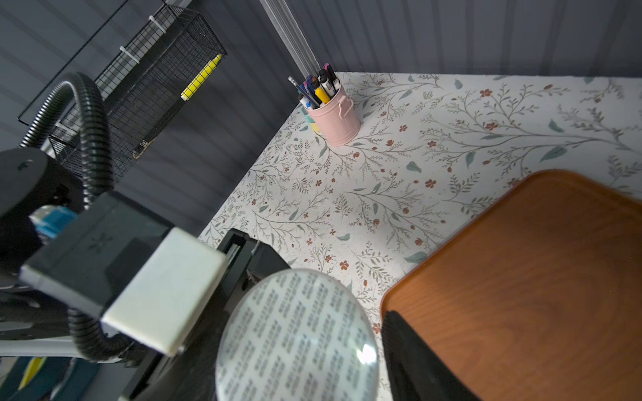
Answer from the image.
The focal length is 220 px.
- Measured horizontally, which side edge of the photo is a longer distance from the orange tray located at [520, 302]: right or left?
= left
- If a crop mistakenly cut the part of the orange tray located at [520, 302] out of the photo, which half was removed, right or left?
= right
